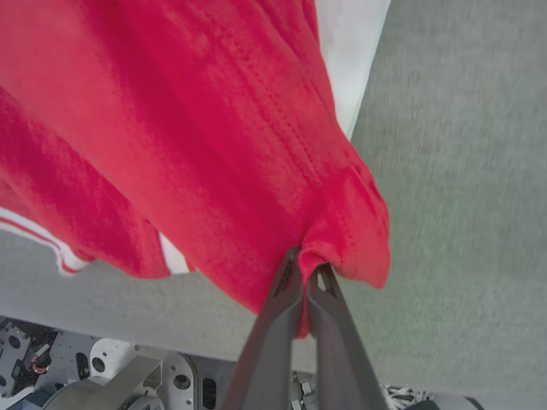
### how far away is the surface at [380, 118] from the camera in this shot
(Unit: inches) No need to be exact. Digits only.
4

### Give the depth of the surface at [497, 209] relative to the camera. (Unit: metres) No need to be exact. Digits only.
0.10

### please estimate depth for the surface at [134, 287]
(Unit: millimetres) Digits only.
156

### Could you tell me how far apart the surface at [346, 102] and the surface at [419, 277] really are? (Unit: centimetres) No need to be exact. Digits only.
8

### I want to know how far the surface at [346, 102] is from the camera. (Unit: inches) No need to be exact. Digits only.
4

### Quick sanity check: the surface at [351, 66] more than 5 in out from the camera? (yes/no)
no

